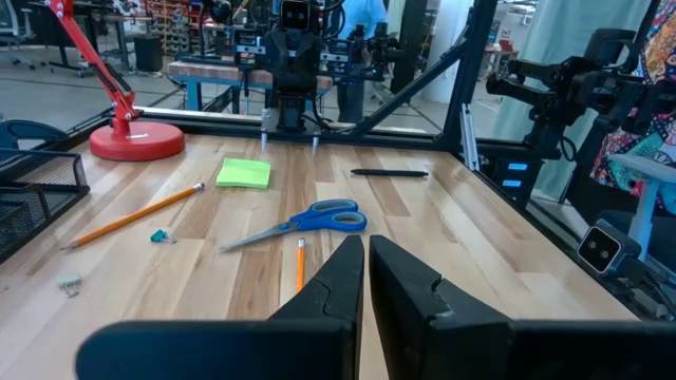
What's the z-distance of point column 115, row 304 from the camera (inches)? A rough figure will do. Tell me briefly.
Relative to the camera, point column 115, row 304 sits at a depth of 11 in.
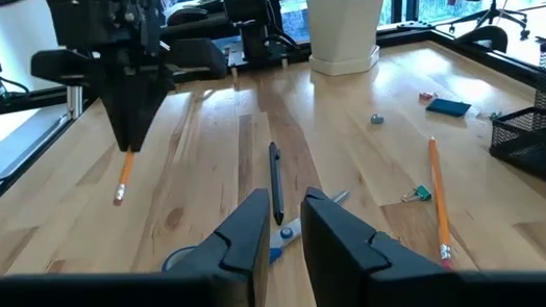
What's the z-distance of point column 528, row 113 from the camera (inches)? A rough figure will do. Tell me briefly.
Relative to the camera, point column 528, row 113 sits at a depth of 16 in.
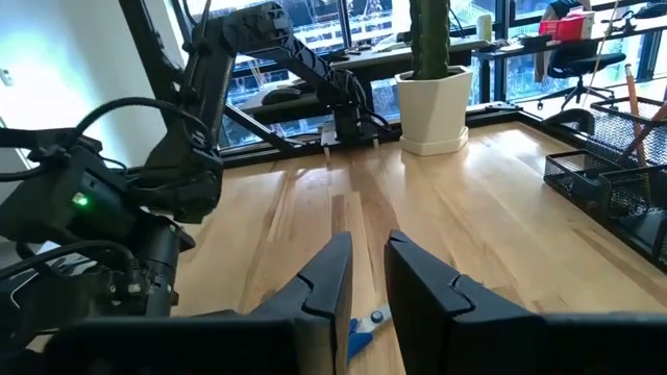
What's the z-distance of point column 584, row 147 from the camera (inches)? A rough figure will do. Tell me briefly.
Relative to the camera, point column 584, row 147 sits at a depth of 22 in.
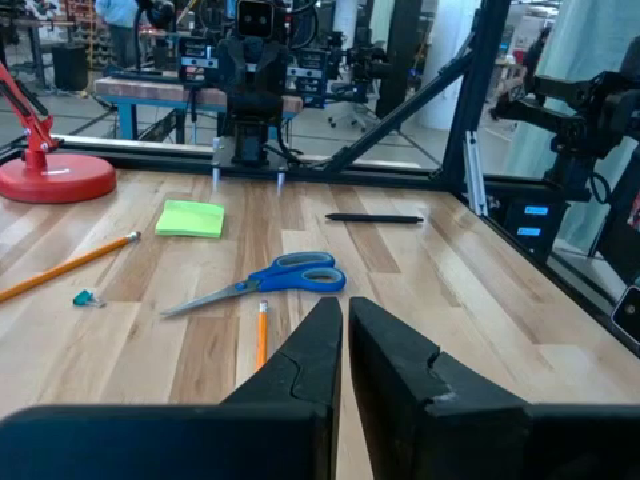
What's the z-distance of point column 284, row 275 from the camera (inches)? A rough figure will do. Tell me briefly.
Relative to the camera, point column 284, row 275 sits at a depth of 17 in.
